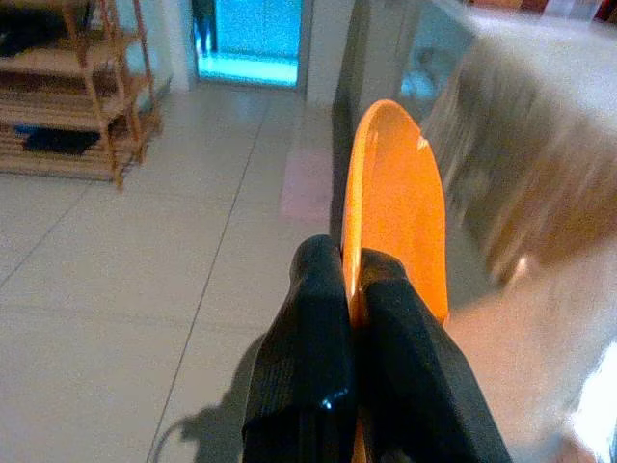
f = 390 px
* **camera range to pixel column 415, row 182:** 209 millimeters
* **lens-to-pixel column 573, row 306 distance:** 188 millimeters
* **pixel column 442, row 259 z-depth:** 231 millimeters
